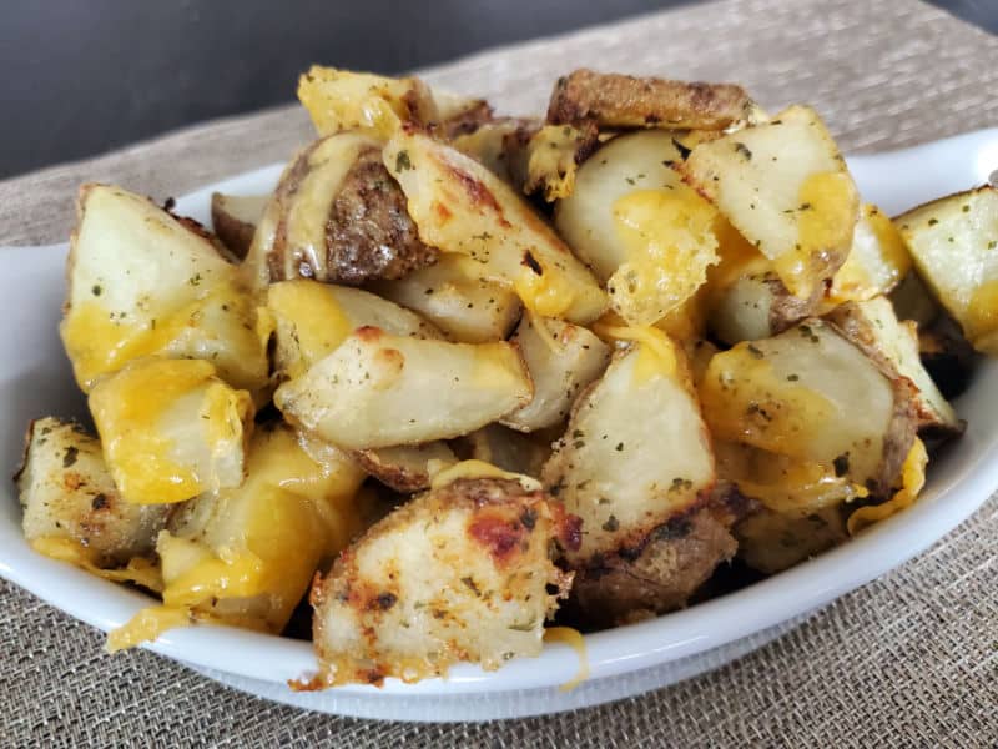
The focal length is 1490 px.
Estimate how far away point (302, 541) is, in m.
0.240
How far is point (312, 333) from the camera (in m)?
0.242
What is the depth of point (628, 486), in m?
0.240
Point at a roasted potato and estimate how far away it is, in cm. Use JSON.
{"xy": [442, 584], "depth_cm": 22.3}
